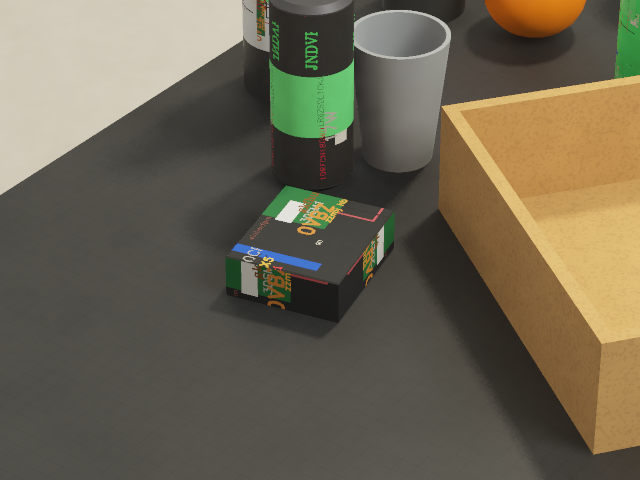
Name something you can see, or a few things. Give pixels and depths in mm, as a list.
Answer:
- cup (399, 86): 1535 mm

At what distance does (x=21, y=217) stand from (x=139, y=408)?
0.215 metres

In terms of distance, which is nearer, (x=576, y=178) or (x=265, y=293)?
(x=265, y=293)

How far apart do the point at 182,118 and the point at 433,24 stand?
0.618 feet

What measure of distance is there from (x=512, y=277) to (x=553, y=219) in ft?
0.380

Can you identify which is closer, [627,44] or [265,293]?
[265,293]

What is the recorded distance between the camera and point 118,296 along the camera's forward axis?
146.3 centimetres

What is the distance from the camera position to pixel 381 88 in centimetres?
153.9

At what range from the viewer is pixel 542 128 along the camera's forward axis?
1522 mm

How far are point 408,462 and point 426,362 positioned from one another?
0.093 m

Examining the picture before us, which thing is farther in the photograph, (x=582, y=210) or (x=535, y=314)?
(x=582, y=210)

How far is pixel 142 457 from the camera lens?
133.4 centimetres

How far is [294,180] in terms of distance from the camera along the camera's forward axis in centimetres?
155.4

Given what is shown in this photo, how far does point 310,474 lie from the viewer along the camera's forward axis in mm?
1322

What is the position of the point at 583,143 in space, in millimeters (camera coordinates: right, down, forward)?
(166, -61, 1538)

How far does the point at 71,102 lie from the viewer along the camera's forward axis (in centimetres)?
296.6

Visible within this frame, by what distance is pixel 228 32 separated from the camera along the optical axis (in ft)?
10.212

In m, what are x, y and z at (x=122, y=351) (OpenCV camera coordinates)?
(-0.115, 0.065, 1.416)
